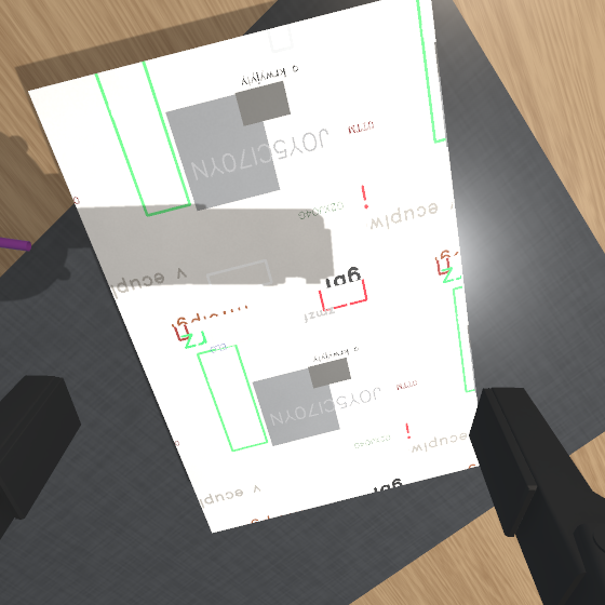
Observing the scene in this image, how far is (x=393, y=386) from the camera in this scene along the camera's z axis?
0.189 meters

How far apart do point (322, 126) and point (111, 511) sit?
22.7 centimetres

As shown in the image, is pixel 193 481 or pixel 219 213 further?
pixel 193 481

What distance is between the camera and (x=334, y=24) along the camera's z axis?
14.1 cm

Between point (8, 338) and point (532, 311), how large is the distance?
0.253 metres

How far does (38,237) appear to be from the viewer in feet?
0.618

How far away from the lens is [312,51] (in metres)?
0.143

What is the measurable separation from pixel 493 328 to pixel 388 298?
0.079 metres

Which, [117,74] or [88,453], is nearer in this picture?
[117,74]

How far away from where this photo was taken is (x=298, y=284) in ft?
0.557

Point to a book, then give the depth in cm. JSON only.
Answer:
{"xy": [283, 254], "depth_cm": 16.5}

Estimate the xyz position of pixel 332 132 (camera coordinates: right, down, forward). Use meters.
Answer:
(0.010, -0.060, 0.152)

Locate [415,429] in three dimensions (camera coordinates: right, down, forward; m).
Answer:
(0.051, 0.058, 0.197)

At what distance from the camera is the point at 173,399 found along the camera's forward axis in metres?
0.182

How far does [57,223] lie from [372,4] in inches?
5.87

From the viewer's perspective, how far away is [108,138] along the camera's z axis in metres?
0.147

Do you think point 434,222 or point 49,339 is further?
point 49,339

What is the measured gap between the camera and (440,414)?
19.5 cm
